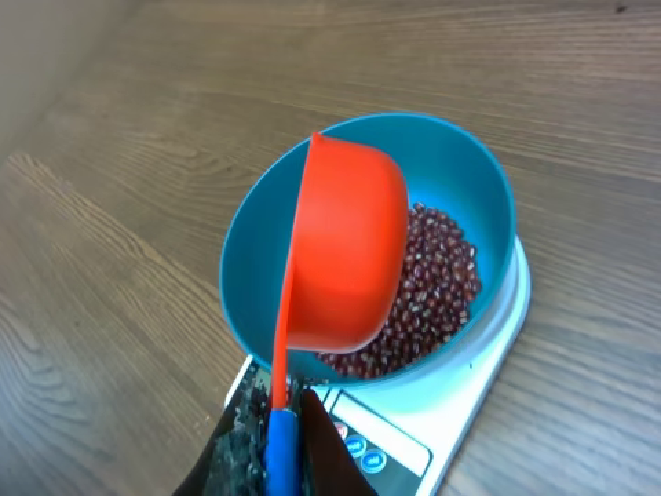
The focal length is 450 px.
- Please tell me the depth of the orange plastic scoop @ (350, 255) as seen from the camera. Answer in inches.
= 4.5
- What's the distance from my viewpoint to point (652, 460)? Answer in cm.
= 23.7
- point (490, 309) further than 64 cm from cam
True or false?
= False.
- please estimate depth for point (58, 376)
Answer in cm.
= 43.3
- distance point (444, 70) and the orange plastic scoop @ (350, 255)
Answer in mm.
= 364
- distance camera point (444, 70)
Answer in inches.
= 16.7
